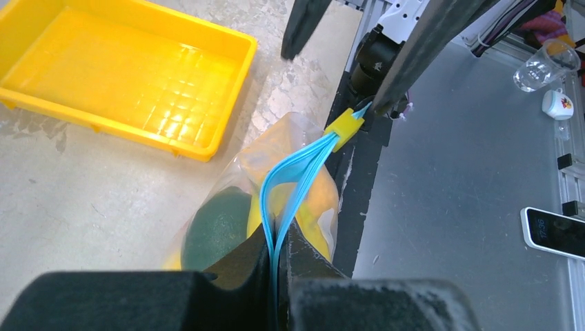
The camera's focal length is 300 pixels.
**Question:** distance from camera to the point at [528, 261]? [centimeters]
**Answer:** 53.7 cm

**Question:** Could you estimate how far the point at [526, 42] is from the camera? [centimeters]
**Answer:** 80.6 cm

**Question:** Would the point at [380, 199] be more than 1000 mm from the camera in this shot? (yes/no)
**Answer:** no

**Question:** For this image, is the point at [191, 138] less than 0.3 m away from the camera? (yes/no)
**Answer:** no

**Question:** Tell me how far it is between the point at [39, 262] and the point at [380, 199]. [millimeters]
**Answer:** 504 mm

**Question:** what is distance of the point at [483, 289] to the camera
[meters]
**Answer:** 0.495 m

